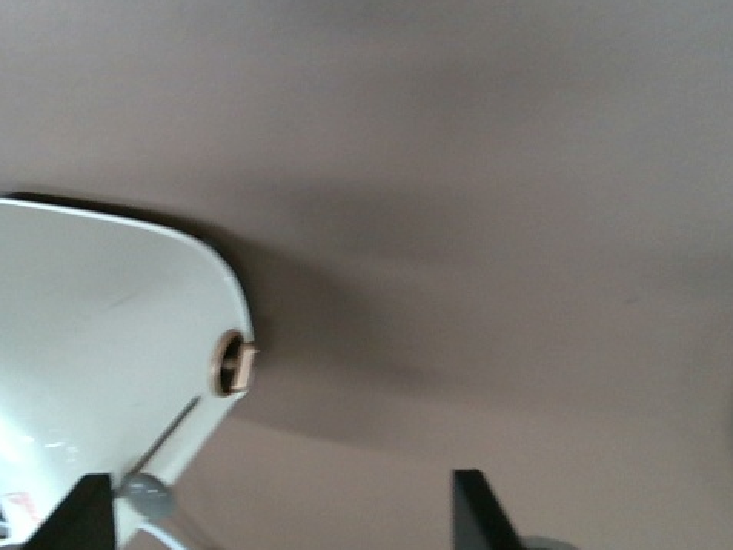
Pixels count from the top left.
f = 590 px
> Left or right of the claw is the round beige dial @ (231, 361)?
Left.
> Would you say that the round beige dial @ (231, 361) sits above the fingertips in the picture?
Yes.
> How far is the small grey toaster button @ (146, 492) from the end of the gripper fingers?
5 inches.
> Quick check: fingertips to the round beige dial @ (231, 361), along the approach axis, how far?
7 inches.
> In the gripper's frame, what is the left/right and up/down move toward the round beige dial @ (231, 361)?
2 inches left; 1 inch down.
